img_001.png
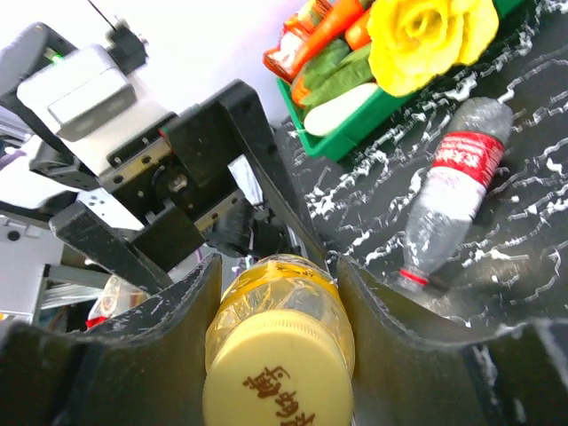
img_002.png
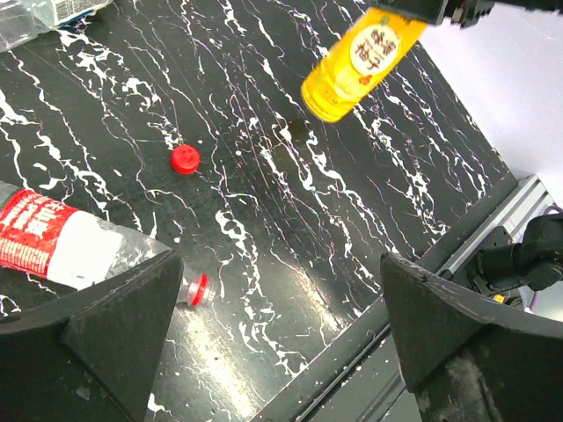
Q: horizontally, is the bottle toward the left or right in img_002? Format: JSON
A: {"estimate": "right"}
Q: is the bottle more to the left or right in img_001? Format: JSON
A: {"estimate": "right"}
